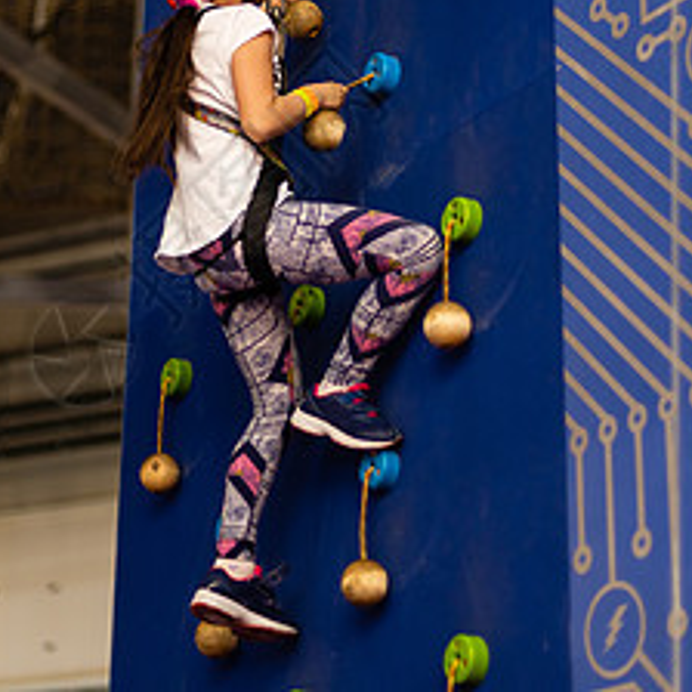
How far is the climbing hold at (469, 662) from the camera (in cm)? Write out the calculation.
Endpoints: (465, 633), (465, 687)
Physical span ≈ 8.0 cm
Apparent span = 687 − 633 = 54 px
Focal length ≈ 1980 px
Distance from the camera = focal length × physical span / apparent span = 1980 × 8.0 / 54 = 293.3 cm
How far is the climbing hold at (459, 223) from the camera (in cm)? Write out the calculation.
Endpoints: (462, 195), (462, 244)
Physical span ≈ 8.1 cm
Apparent span = 244 − 195 = 49 px
Distance from the camera = focal length × physical span / apparent span = 1980 × 8.1 / 49 = 327.3 cm
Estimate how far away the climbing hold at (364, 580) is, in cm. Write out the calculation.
Endpoints: (340, 583), (389, 583)
Physical span ≈ 8.0 cm
Apparent span = 389 − 340 = 49 px
Distance from the camera = focal length × physical span / apparent span = 1980 × 8.0 / 49 = 323.3 cm
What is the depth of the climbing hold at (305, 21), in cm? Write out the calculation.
Endpoints: (282, 20), (324, 20)
Physical span ≈ 8.1 cm
Apparent span = 324 − 282 = 42 px
Distance from the camera = focal length × physical span / apparent span = 1980 × 8.1 / 42 = 381.9 cm
